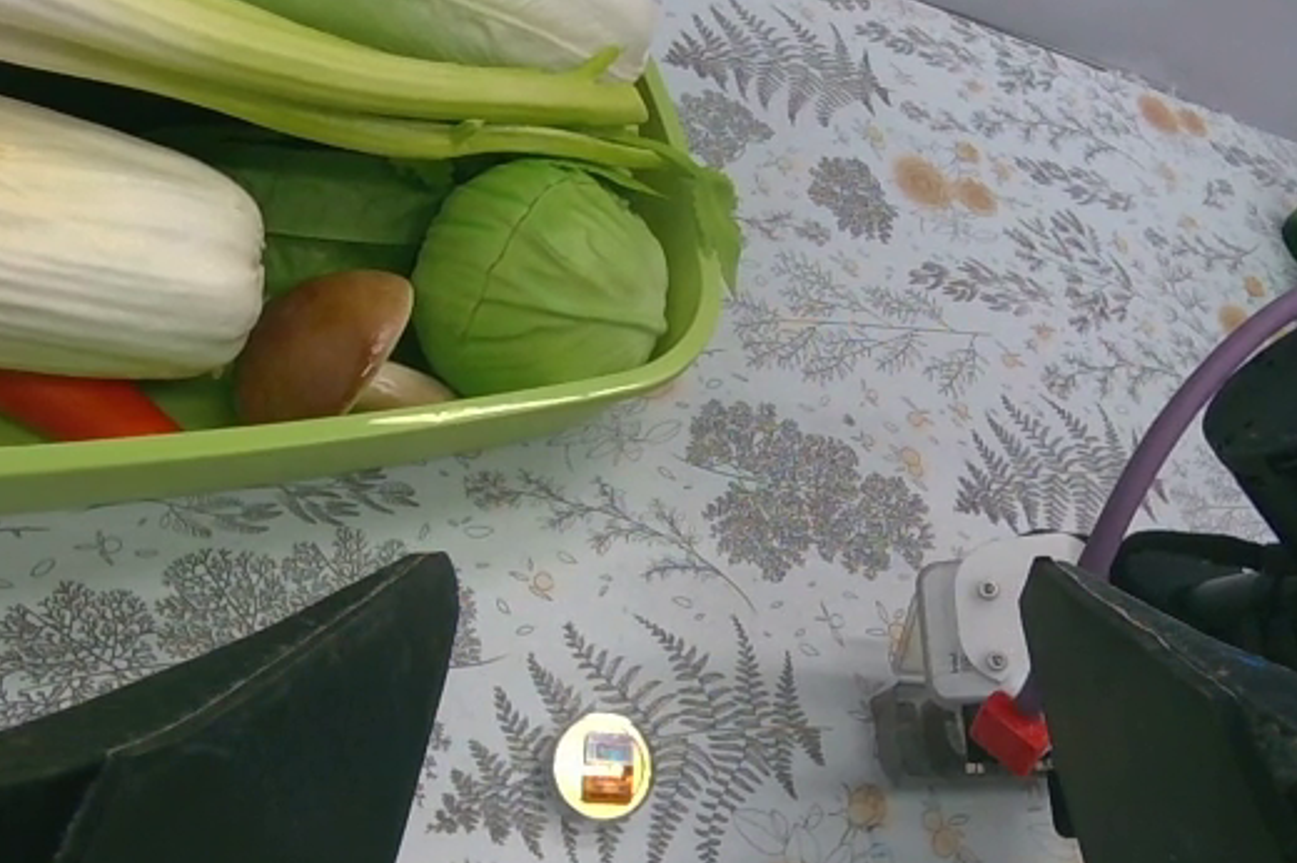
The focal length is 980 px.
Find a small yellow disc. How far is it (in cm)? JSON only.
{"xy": [604, 756], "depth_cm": 35.3}
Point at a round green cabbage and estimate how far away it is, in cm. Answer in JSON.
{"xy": [537, 275], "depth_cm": 33.8}
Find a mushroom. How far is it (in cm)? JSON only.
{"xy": [323, 342], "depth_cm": 32.0}
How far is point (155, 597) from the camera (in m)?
0.33
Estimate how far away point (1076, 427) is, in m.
0.56
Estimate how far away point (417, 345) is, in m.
0.37
